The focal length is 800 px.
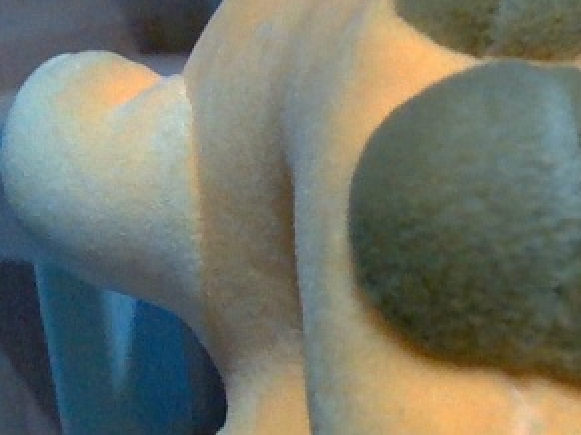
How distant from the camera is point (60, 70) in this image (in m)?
0.143

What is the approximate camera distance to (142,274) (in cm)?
12.9

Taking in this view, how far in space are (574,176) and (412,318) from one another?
0.050 feet

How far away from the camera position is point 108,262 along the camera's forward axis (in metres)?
0.131

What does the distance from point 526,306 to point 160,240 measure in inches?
3.12

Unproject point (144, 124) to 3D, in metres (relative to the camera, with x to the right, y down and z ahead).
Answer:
(-0.022, -0.015, 0.128)

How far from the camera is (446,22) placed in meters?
0.065

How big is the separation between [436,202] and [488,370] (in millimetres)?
12

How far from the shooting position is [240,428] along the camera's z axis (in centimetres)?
11.9

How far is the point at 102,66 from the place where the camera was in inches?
5.66

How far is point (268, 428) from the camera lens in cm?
11.5

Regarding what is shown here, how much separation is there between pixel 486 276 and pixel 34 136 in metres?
0.099

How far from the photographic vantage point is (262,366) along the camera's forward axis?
0.389 feet

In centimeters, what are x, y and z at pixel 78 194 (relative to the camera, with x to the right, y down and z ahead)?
(-3.2, -0.4, 12.9)

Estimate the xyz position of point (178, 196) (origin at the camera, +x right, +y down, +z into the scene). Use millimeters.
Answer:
(-16, -3, 122)

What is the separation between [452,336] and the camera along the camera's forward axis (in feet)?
0.182
